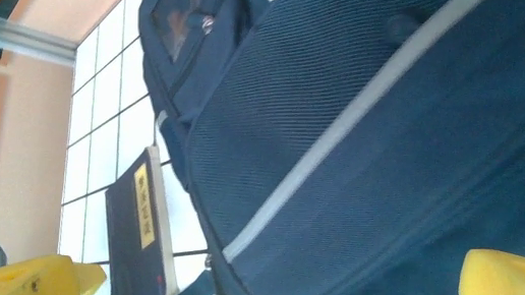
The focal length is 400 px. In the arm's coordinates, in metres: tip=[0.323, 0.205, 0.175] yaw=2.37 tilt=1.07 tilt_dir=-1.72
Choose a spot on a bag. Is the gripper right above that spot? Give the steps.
Bag: at (368, 103)
Going straight down, the gripper lands at: (455, 266)
Error right in the picture ≈ -0.020 m
Error up in the picture ≈ 0.070 m
Picture right, in the arm's axes = (cos(yaw), sin(yaw)) = (cos(2.37), sin(2.37)) = (-0.717, 0.697)
Picture up, in the arm's axes = (-sin(yaw), cos(yaw)) = (-0.697, -0.717)
Move = error right * picture right + error up * picture up = -0.020 * (-0.717, 0.697) + 0.070 * (-0.697, -0.717) = (-0.034, -0.064) m
New position = tip + move = (0.323, 0.205) + (-0.034, -0.064) = (0.289, 0.141) m
Distance to move = sqrt((-0.034)^2 + (-0.064)^2) = 0.072 m
Lined up (within 0.02 m)? 0.072 >= 0.02, so no
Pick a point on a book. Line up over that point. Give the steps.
Book: at (142, 271)
Going straight down, the gripper lands at: (455, 266)
Error right in the picture ≈ -0.351 m
Error up in the picture ≈ -0.004 m
Picture right, in the arm's axes = (cos(yaw), sin(yaw)) = (cos(2.37), sin(2.37)) = (-0.717, 0.697)
Picture up, in the arm's axes = (-sin(yaw), cos(yaw)) = (-0.697, -0.717)
Move = error right * picture right + error up * picture up = -0.351 * (-0.717, 0.697) + (-0.004) * (-0.697, -0.717) = (0.254, -0.242) m
New position = tip + move = (0.323, 0.205) + (0.254, -0.242) = (0.577, -0.037) m
Distance to move = sqrt(0.254^2 + (-0.242)^2) = 0.351 m
Lined up to begin with (within 0.02 m)? 0.351 >= 0.02, so no
